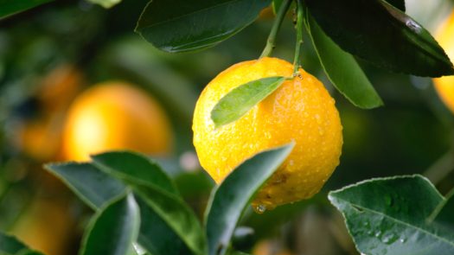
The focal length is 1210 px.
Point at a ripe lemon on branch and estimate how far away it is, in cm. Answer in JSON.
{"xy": [272, 130], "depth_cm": 54.2}
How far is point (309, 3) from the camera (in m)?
0.562
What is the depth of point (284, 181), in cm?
54.6
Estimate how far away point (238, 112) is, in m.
0.528
